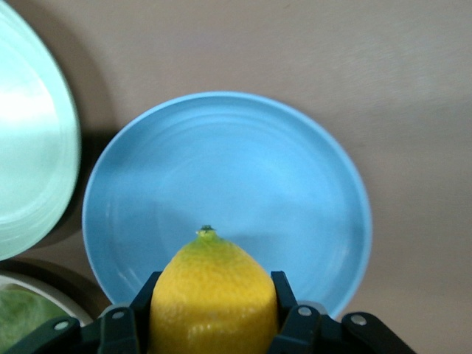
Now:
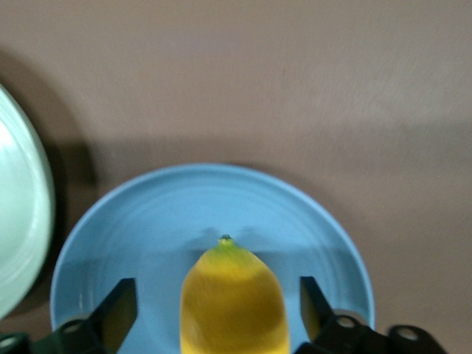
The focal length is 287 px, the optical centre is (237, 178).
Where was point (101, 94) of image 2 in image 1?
[115, 32]
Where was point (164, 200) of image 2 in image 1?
[179, 131]
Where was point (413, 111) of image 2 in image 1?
[414, 36]
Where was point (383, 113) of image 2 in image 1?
[385, 39]
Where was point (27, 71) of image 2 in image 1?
[44, 11]
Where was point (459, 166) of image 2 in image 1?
[458, 89]
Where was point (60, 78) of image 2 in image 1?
[75, 17]
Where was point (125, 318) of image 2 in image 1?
on the gripper
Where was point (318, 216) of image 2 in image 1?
[323, 142]
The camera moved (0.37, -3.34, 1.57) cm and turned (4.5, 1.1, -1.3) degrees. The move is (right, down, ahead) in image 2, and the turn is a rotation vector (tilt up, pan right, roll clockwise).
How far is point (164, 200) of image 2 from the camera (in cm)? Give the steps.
In image 1: (179, 131)
Lens distortion: small
With the camera's turn undone = (179, 131) rotated by (-4.5, -1.1, 1.3) degrees = (175, 152)
Parallax in y = 152 - 200 = -48 px
Pixels from centre = 152 - 178 = -26 px
Depth = (focal length * move down - pixels from centre * move ahead) / parallax = (287 * (-3.34) - (-26) * 1.57) / (-48) = (-958.58 - (-40.82)) / (-48) = -917.76 / (-48) = 19.1 cm
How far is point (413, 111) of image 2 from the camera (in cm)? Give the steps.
In image 1: (414, 36)
Lens distortion: small
With the camera's turn undone = (414, 36) rotated by (-4.5, -1.1, 1.3) degrees = (403, 68)
Parallax in y = 68 - 111 = -43 px
Pixels from centre = 68 - 178 = -110 px
Depth = (focal length * move down - pixels from centre * move ahead) / parallax = (287 * (-3.34) - (-110) * 1.57) / (-43) = (-958.58 - (-172.7)) / (-43) = -785.88 / (-43) = 18.3 cm
